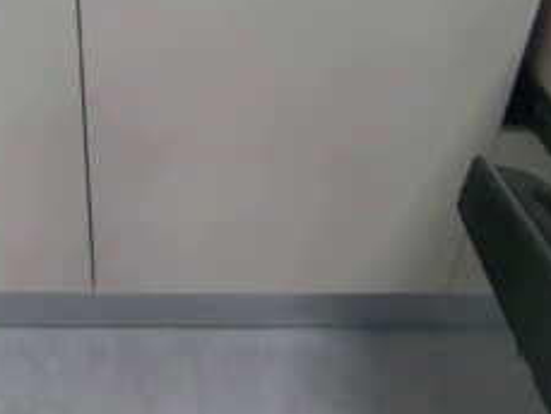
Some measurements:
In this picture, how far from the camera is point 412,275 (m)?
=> 0.874 metres
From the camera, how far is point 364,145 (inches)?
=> 29.9 inches
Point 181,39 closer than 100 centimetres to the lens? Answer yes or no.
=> Yes
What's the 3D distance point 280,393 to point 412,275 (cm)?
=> 19.4 centimetres
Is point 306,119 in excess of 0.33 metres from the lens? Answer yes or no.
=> Yes
